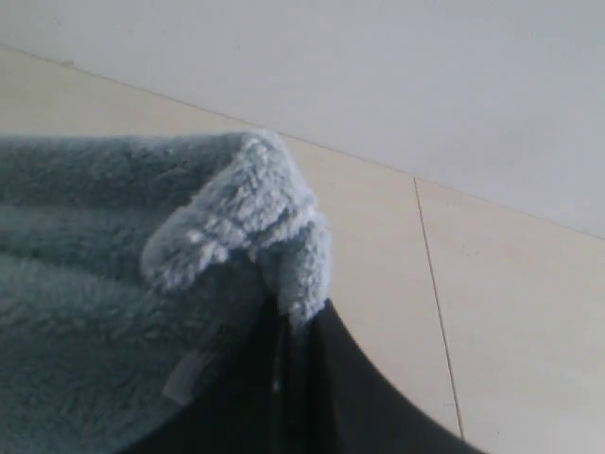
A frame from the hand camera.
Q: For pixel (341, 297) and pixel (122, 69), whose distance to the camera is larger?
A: pixel (122, 69)
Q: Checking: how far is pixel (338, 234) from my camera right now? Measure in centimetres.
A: 66.0 centimetres
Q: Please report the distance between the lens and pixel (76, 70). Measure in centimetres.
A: 71.0 centimetres
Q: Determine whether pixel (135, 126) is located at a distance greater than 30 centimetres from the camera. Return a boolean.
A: true
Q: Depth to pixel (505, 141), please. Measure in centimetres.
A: 73.5 centimetres
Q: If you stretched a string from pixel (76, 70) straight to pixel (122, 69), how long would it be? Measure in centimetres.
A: 7.5 centimetres
